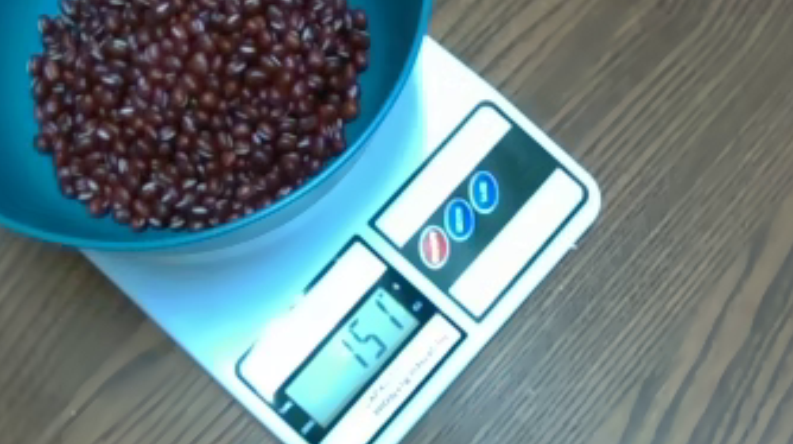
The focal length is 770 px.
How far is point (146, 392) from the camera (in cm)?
29.8
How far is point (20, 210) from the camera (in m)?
0.230
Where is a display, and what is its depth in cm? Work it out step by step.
Pixel: (357, 350)
Opposite edges: (304, 409), (399, 303)
Apparent span = sqrt((399 - 304)**2 + (409 - 303)**2) = 142 px
Real span ~ 5.2 cm
Depth = focal length * real span / apparent span = 770 * 5.2 / 142 = 28.2 cm
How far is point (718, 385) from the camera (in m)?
0.293
